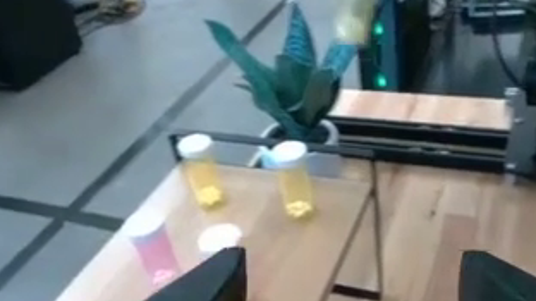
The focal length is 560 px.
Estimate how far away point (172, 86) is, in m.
2.981
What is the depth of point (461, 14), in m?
2.717
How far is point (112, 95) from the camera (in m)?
2.994
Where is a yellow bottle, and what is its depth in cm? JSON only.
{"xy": [196, 143], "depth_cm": 46.8}
